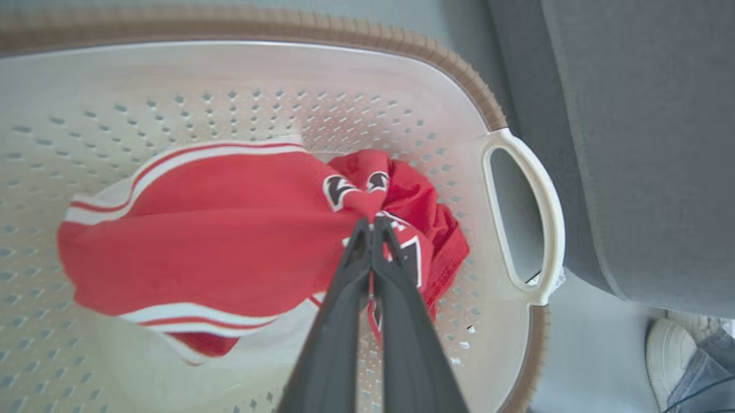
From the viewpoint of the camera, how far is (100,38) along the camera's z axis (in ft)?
0.313

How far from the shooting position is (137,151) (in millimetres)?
155

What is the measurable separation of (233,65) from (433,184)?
0.132m

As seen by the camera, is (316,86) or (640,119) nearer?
(316,86)

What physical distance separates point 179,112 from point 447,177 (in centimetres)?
15.8

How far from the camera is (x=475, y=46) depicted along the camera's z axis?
34.0 centimetres

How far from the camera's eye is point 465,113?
0.152 metres

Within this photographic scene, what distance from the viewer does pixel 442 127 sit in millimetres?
164

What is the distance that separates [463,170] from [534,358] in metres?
0.114

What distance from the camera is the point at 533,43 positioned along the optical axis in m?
0.268

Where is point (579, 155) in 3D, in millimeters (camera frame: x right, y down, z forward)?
(203, -61, 263)

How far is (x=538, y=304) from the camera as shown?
15.1 cm

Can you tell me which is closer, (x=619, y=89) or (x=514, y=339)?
(x=514, y=339)

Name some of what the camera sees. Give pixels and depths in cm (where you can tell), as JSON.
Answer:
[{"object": "crumpled red white-trimmed jersey", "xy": [218, 241]}, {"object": "oval cream perforated basket", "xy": [173, 108], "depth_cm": 14.3}]

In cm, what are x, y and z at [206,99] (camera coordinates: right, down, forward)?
(-8.7, -6.4, 14.6)

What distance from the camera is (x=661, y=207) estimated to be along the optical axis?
0.222 m

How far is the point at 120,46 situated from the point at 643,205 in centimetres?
36.5

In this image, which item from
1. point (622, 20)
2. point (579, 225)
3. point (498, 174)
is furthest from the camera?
point (498, 174)
